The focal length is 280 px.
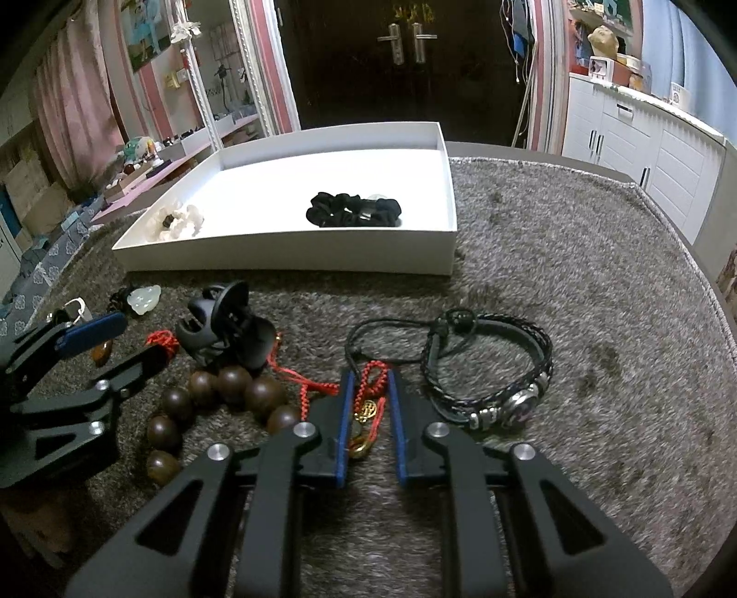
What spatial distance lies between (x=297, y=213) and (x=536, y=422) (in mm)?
237

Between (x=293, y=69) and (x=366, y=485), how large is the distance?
6.405ft

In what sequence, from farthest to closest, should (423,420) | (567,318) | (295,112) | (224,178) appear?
1. (295,112)
2. (224,178)
3. (567,318)
4. (423,420)

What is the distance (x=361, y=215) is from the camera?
19.3 centimetres

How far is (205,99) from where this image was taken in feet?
3.651

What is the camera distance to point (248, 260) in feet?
0.614

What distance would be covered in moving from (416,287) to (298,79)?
184.5cm

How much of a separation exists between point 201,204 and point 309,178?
0.483 feet

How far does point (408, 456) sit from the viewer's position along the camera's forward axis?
7.1cm

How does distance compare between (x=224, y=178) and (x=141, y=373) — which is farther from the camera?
(x=224, y=178)

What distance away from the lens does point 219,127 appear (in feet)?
4.441

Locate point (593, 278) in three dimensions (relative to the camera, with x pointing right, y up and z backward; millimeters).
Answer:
(157, 17, -153)

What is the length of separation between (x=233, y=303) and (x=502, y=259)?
16.6 centimetres

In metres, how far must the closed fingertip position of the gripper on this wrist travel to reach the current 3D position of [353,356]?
0.018

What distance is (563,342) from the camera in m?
0.128

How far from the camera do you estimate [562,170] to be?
0.265 meters

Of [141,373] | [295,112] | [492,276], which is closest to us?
[141,373]

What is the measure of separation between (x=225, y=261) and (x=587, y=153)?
1.453m

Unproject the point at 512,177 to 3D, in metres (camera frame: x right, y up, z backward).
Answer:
(0.154, 0.133, -0.254)

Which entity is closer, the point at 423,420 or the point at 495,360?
the point at 423,420

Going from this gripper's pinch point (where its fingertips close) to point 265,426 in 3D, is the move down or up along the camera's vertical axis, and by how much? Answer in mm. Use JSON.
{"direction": "down", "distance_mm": 23}

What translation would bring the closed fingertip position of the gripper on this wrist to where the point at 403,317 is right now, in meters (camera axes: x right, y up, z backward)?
(0.018, 0.028, -0.024)

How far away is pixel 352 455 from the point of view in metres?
0.105

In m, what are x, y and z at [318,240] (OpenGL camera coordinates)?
(-0.030, 0.037, -0.165)

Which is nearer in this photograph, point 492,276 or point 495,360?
point 495,360

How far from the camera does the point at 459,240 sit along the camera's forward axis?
0.193 metres

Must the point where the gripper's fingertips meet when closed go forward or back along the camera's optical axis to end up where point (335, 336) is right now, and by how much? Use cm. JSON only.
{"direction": "forward", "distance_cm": 2.2}
